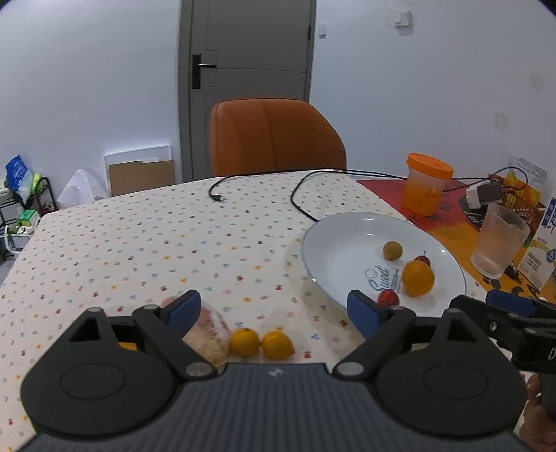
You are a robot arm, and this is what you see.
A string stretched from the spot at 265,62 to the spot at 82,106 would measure 1.195 metres.
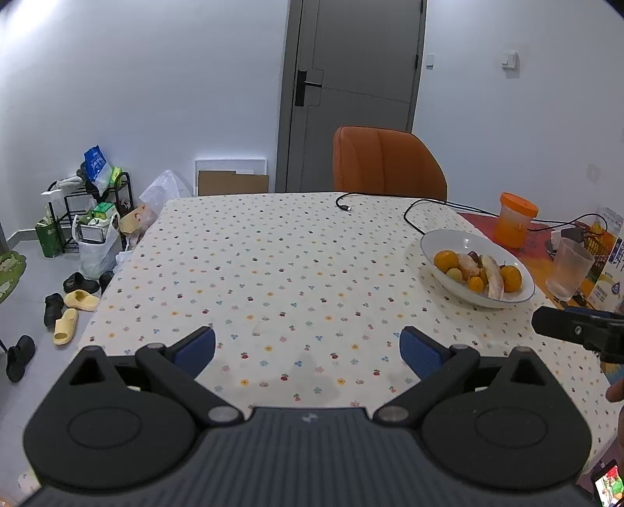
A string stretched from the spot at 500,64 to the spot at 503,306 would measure 1.237 metres.
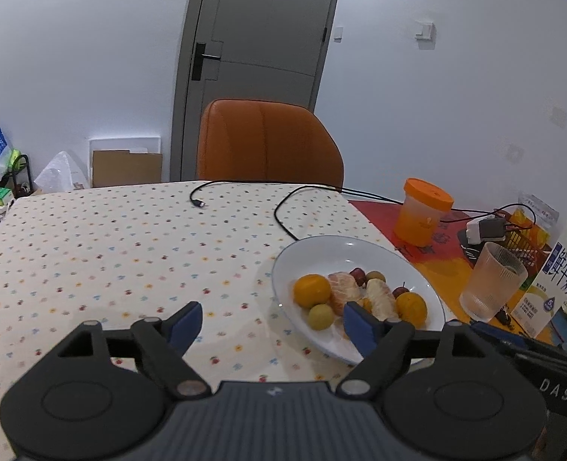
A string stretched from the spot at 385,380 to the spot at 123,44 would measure 1.745 metres.
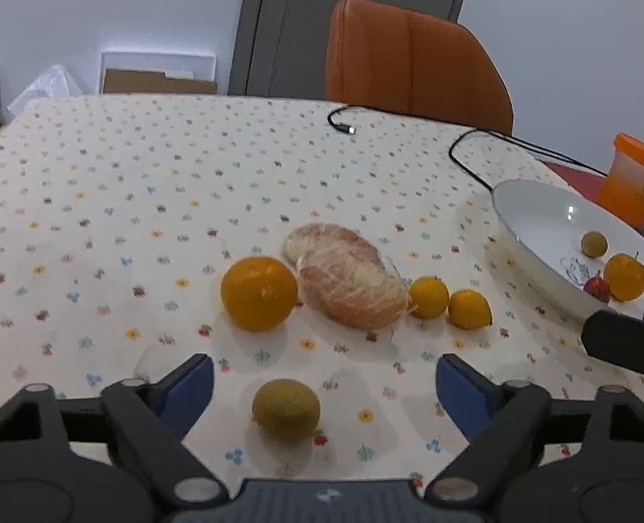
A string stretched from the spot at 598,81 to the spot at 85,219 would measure 1.248 metres.
